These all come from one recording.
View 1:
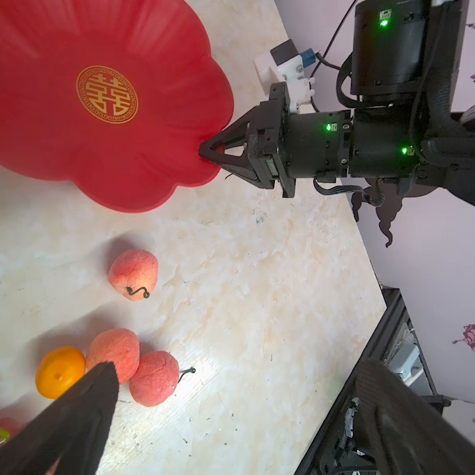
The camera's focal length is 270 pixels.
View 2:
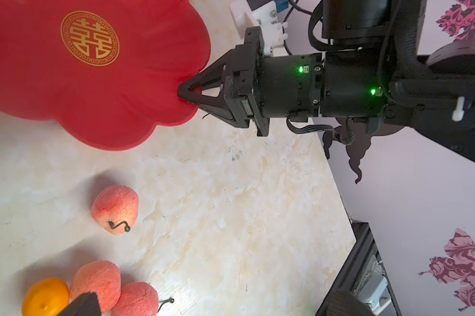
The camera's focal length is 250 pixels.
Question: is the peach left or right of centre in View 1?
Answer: Left

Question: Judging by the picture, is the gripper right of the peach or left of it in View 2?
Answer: Right

